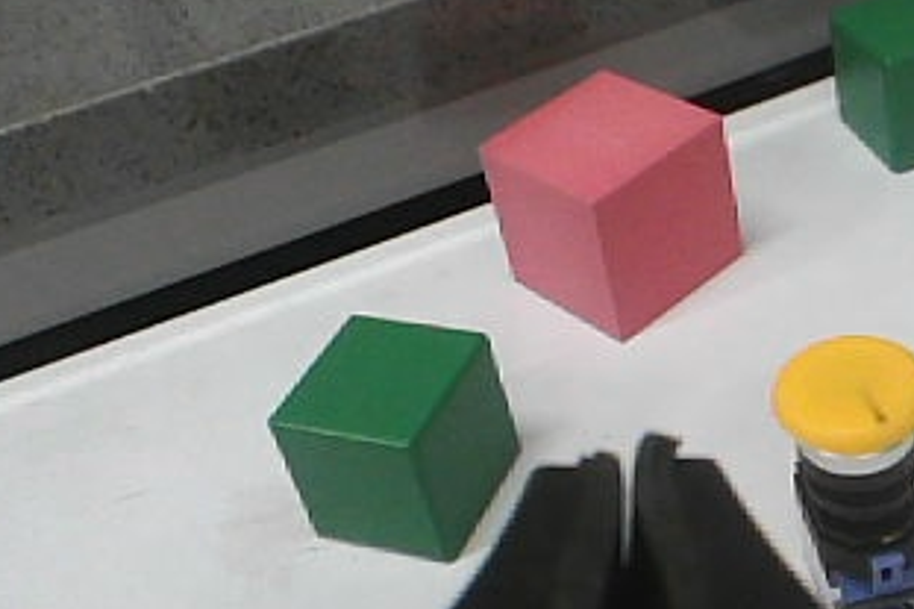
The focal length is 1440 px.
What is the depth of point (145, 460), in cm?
48.2
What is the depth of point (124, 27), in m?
0.534
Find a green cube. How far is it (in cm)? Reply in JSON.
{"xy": [395, 433], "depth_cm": 39.5}
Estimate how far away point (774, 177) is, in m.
0.543
